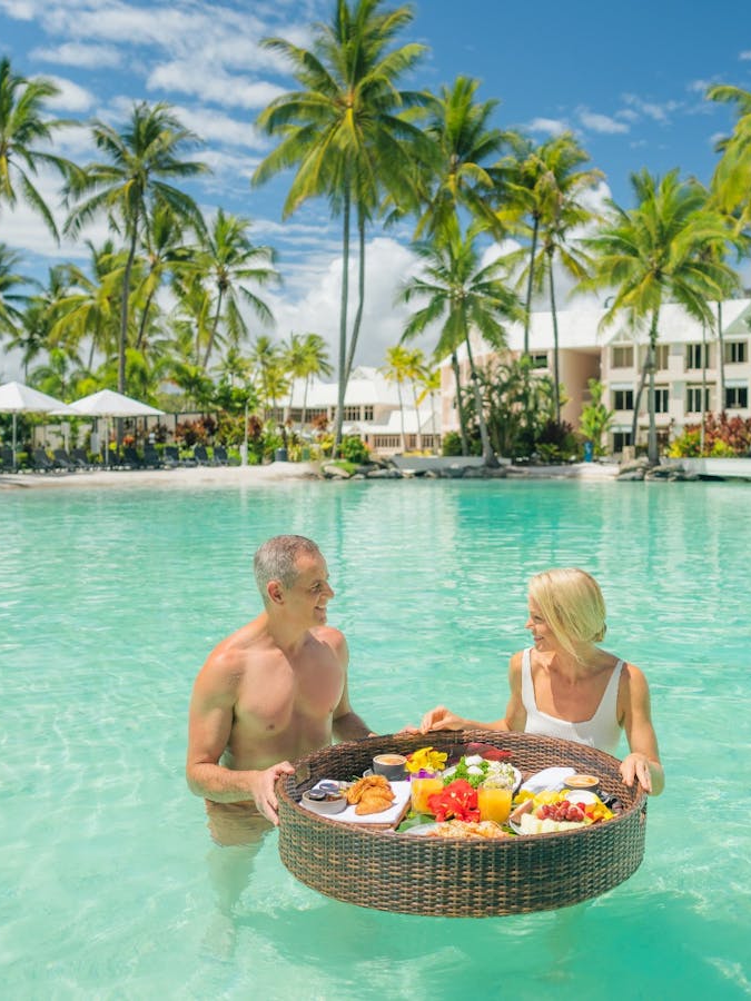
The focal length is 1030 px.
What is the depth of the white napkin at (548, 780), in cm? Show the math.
Endpoints: (523, 782), (574, 774)
Physical size ≈ 14.5 cm
Apparent size = √((574 - 523)² + (782 - 774)²) = 52 px
Depth = focal length × physical size / apparent size = 1030 × 14.5 / 52 = 287.2 cm
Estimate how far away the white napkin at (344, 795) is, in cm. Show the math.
Endpoints: (304, 792), (409, 801)
Physical size ≈ 26.7 cm
Apparent size = √((409 - 304)² + (801 - 792)²) = 105 px
Depth = focal length × physical size / apparent size = 1030 × 26.7 / 105 = 261.9 cm
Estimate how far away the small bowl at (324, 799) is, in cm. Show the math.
Endpoints: (302, 797), (348, 803)
Physical size ≈ 12.2 cm
Apparent size = √((348 - 302)² + (803 - 797)²) = 46 px
Depth = focal length × physical size / apparent size = 1030 × 12.2 / 46 = 273.2 cm
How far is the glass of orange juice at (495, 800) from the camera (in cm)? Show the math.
Endpoints: (496, 781), (496, 823)
Physical size ≈ 10.7 cm
Apparent size = 823 - 781 = 42 px
Depth = focal length × physical size / apparent size = 1030 × 10.7 / 42 = 262.4 cm
